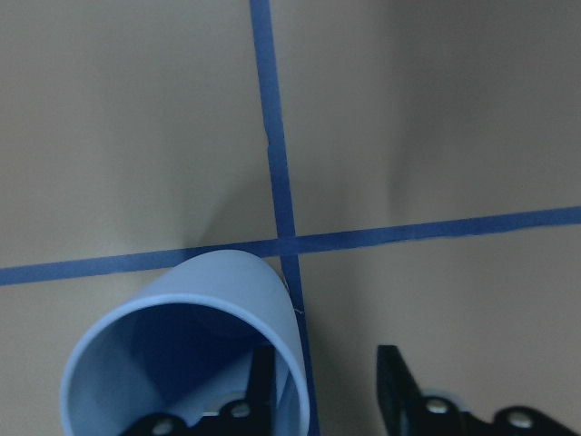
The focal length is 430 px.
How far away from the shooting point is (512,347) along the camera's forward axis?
25.4cm

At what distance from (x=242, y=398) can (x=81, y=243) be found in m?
0.165

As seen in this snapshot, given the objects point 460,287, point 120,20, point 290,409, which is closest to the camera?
point 290,409

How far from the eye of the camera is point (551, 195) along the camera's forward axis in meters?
0.236

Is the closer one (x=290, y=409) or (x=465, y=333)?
(x=290, y=409)

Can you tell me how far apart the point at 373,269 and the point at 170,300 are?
13.1 cm

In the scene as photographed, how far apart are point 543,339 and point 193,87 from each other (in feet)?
0.813

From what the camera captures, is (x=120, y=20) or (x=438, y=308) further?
(x=438, y=308)

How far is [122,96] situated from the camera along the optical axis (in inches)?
8.92

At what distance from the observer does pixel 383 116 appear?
0.745ft

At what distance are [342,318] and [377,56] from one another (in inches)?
5.77

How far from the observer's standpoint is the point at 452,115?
0.227 metres

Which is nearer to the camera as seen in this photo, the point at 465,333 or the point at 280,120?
the point at 280,120

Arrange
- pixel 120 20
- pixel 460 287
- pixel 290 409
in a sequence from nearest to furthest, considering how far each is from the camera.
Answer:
pixel 290 409
pixel 120 20
pixel 460 287

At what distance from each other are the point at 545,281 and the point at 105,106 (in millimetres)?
265

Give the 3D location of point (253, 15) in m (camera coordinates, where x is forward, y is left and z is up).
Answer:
(0.218, 0.023, 0.104)

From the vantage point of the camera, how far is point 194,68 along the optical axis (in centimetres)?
22.3

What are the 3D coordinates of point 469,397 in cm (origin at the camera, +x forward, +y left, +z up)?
(26.0, -10.6, -11.0)

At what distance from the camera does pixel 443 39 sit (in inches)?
8.65

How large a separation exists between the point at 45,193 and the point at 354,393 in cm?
21.5

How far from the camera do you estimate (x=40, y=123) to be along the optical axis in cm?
22.9

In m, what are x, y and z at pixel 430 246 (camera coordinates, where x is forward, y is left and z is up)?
(0.241, -0.075, -0.016)

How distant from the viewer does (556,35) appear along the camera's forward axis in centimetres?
21.9
